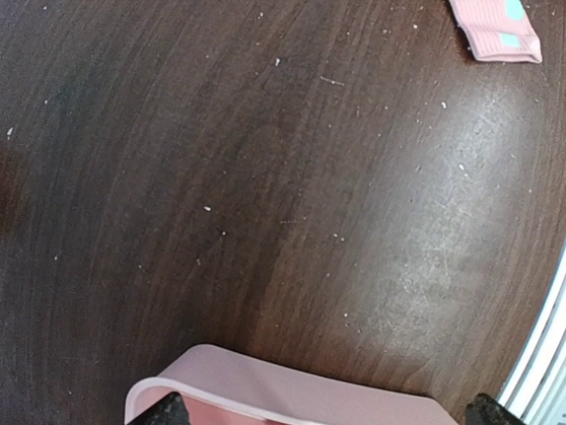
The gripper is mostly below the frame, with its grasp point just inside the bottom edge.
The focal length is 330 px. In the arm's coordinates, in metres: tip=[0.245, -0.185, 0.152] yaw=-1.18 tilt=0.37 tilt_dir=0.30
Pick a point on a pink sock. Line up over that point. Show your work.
Pink sock: at (496, 26)
Spot straight below the gripper: (320, 307)
Error right in the picture ≈ 0.153 m
Error up in the picture ≈ 0.241 m
Picture right, in the arm's axes = (cos(yaw), sin(yaw)) = (cos(-1.18), sin(-1.18)) = (0.381, -0.925)
Picture up, in the arm's axes = (-sin(yaw), cos(yaw)) = (0.925, 0.381)
Move = error right × picture right + error up × picture up = 0.153 × (0.381, -0.925) + 0.241 × (0.925, 0.381) = (0.281, -0.050) m
Target = tip + move = (0.245, -0.185) + (0.281, -0.050) = (0.526, -0.235) m
Length of the move = √(0.281² + (-0.050)²) = 0.285 m
Lined up to begin with (within 0.02 m)? 0.285 ≥ 0.02, so no
